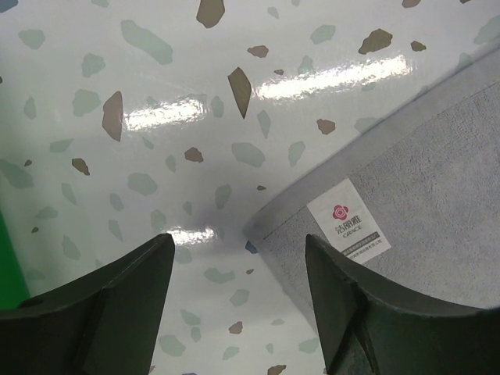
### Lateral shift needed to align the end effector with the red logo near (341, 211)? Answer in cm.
6.1 centimetres to the right, more or less.

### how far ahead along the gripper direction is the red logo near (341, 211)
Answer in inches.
Looks like 1.4 inches.

